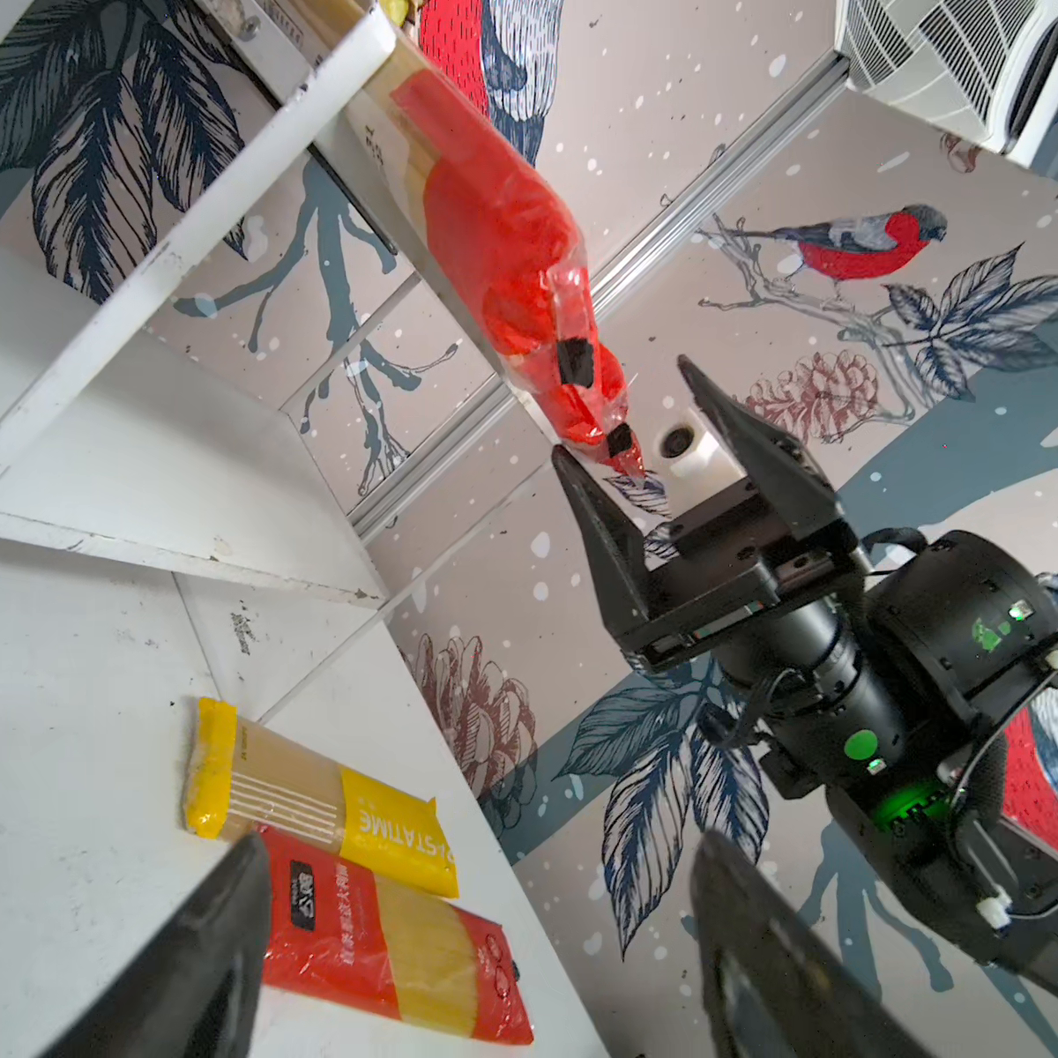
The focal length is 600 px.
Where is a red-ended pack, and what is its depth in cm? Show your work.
Pixel: (372, 945)
Endpoints: (365, 1009), (415, 890)
Apparent size = sqrt((415 - 365)**2 + (1009 - 890)**2) = 129 px
Actual size ~ 8.8 cm
Distance from the camera = focal length * actual size / apparent size = 600 * 8.8 / 129 = 40.9 cm
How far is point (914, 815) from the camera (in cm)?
26.4
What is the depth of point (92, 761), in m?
0.36
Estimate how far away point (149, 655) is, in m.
0.45
